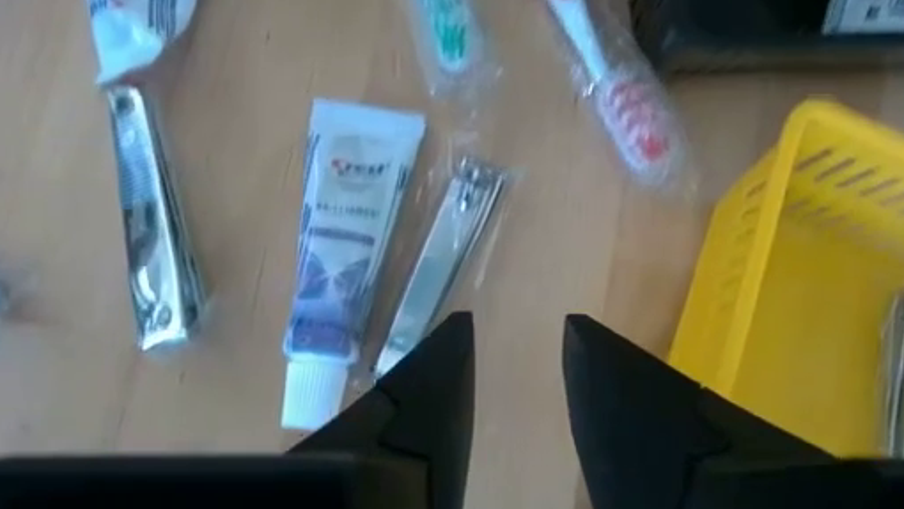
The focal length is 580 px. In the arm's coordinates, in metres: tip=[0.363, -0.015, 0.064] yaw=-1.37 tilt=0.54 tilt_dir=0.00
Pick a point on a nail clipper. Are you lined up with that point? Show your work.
Nail clipper: at (438, 261)
Going straight down, the gripper lands at: (475, 338)
Error right in the image ≈ -0.012 m
Error up in the image ≈ 0.024 m
Image right, in the arm's axes = (cos(yaw), sin(yaw)) = (cos(-1.37), sin(-1.37)) = (0.199, -0.980)
Image up, in the arm's axes = (-sin(yaw), cos(yaw)) = (0.980, 0.199)
Move = error right * image right + error up * image up = -0.012 * (0.199, -0.980) + 0.024 * (0.980, 0.199) = (0.021, 0.017) m
Target = tip + move = (0.363, -0.015) + (0.021, 0.017) = (0.384, 0.002) m
Length of the move = sqrt(0.021^2 + 0.017^2) = 0.027 m
Lined up (within 0.02 m)? 0.027 >= 0.02, so no
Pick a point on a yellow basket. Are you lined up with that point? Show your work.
Yellow basket: at (828, 261)
Going straight down, the gripper lands at: (475, 338)
Error right in the image ≈ 0.125 m
Error up in the image ≈ 0.027 m
Image right, in the arm's axes = (cos(yaw), sin(yaw)) = (cos(-1.37), sin(-1.37)) = (0.199, -0.980)
Image up, in the arm's axes = (-sin(yaw), cos(yaw)) = (0.980, 0.199)
Move = error right * image right + error up * image up = 0.125 * (0.199, -0.980) + 0.027 * (0.980, 0.199) = (0.051, -0.117) m
Target = tip + move = (0.363, -0.015) + (0.051, -0.117) = (0.414, -0.132) m
Length of the move = sqrt(0.051^2 + (-0.117)^2) = 0.128 m
Lined up (within 0.02 m)? 0.128 >= 0.02, so no
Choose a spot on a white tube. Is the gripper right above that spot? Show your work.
White tube: at (342, 236)
Going straight down, the gripper lands at: (475, 338)
Error right in the image ≈ -0.041 m
Error up in the image ≈ 0.030 m
Image right, in the arm's axes = (cos(yaw), sin(yaw)) = (cos(-1.37), sin(-1.37)) = (0.199, -0.980)
Image up, in the arm's axes = (-sin(yaw), cos(yaw)) = (0.980, 0.199)
Move = error right * image right + error up * image up = -0.041 * (0.199, -0.980) + 0.030 * (0.980, 0.199) = (0.021, 0.046) m
Target = tip + move = (0.363, -0.015) + (0.021, 0.046) = (0.384, 0.031) m
Length of the move = sqrt(0.021^2 + 0.046^2) = 0.051 m
Lined up (within 0.02 m)? 0.051 >= 0.02, so no
